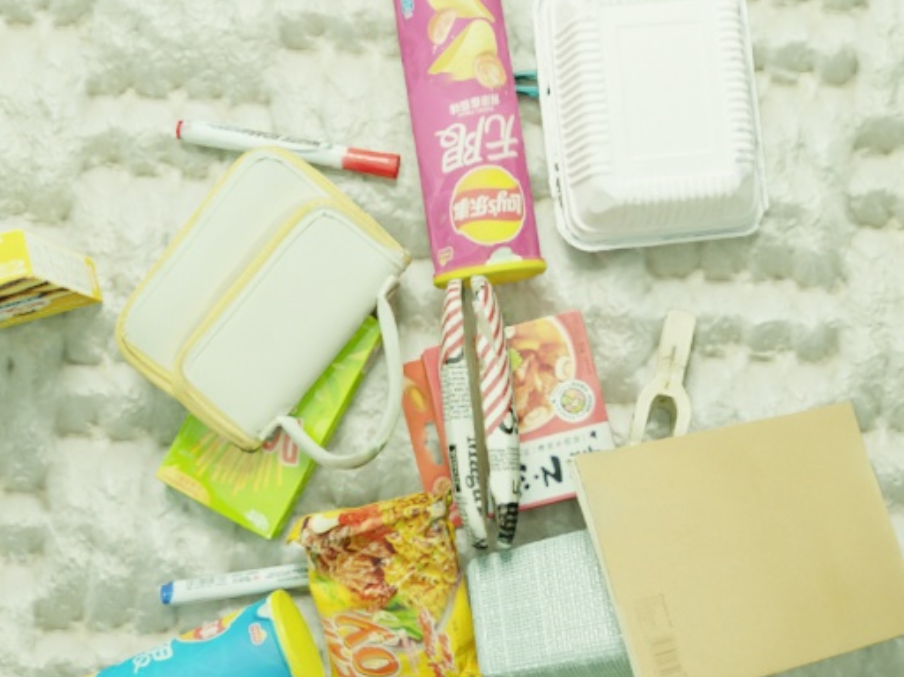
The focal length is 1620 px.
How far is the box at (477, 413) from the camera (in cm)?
95.7
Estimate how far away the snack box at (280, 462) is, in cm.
102.9
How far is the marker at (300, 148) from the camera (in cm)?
103.6
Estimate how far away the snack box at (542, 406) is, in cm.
101.1
